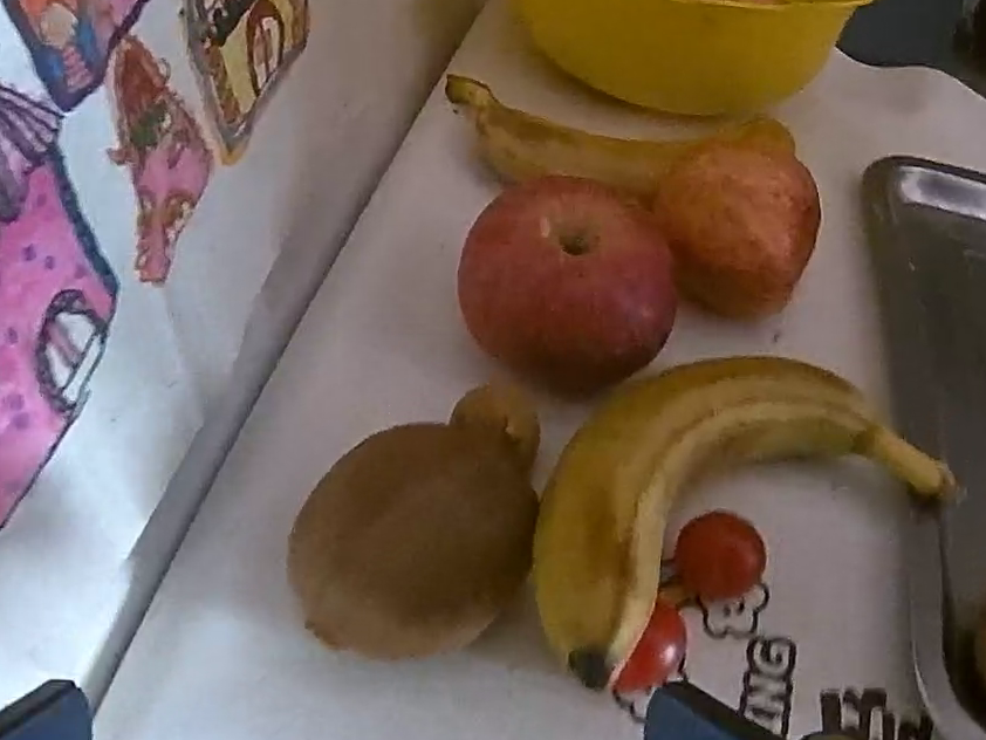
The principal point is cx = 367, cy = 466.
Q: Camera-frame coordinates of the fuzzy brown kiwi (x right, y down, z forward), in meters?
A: (0.011, 0.015, 0.204)
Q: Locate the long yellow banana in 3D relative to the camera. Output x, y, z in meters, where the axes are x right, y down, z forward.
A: (0.077, -0.001, 0.217)
